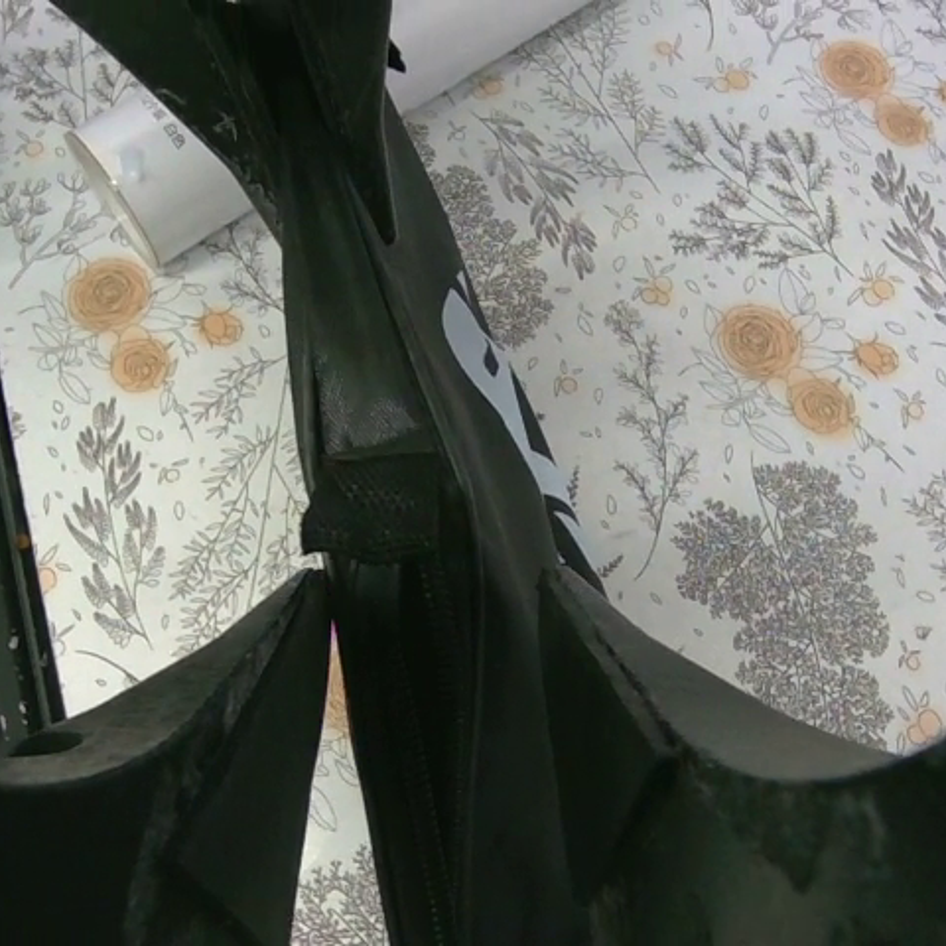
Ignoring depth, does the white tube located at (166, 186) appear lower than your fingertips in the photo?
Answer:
No.
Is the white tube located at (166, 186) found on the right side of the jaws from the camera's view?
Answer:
no
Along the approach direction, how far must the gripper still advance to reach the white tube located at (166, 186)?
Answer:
Moving straight along its axis, the tool tip reaches the level of the white tube located at (166, 186) after 9.4 inches.
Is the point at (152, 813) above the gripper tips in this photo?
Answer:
No.
